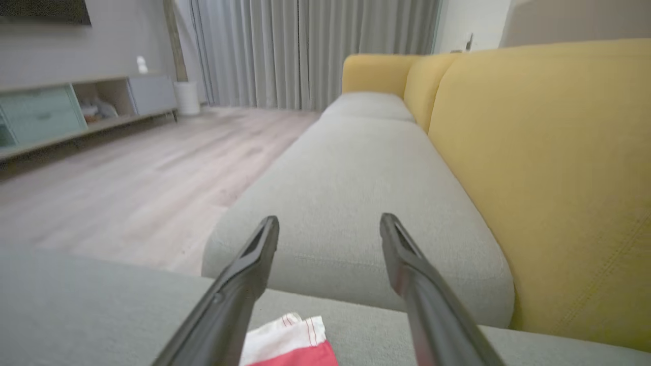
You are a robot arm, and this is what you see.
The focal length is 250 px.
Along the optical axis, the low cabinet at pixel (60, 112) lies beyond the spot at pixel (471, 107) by 86.7cm.
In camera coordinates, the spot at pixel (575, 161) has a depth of 34.1cm.
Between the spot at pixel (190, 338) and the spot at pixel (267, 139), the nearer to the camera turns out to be the spot at pixel (190, 338).
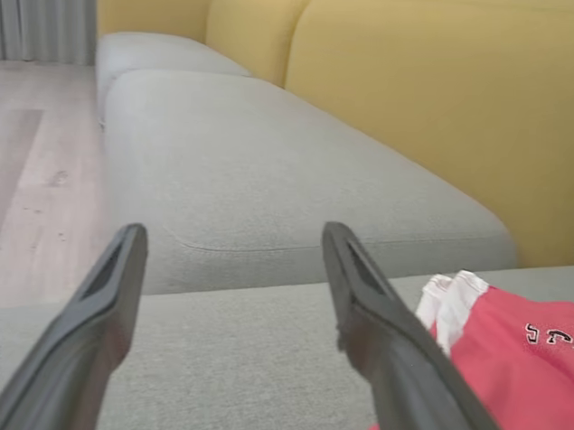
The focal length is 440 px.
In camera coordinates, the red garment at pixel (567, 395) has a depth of 26.9cm.
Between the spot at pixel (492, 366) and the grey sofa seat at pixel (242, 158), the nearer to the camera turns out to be the spot at pixel (492, 366).
